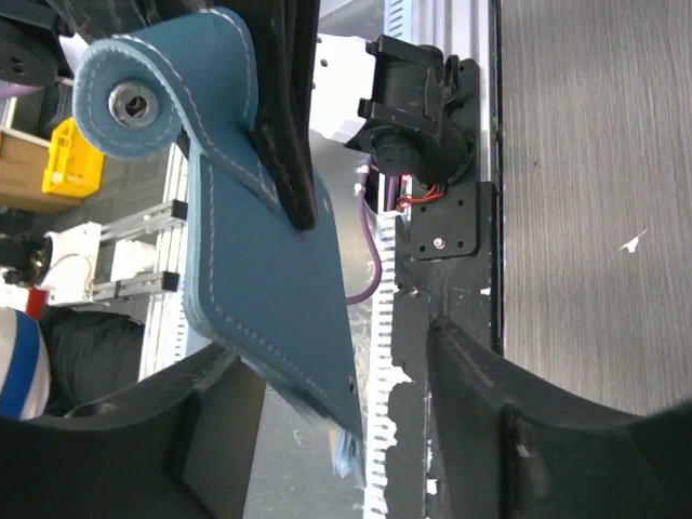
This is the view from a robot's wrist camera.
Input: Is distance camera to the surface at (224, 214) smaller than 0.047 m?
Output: no
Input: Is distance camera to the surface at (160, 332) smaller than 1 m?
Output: yes
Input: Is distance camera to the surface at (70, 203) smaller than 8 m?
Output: yes
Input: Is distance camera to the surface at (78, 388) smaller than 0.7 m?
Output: no
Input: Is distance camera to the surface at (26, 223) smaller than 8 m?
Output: yes
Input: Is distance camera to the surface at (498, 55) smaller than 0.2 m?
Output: no
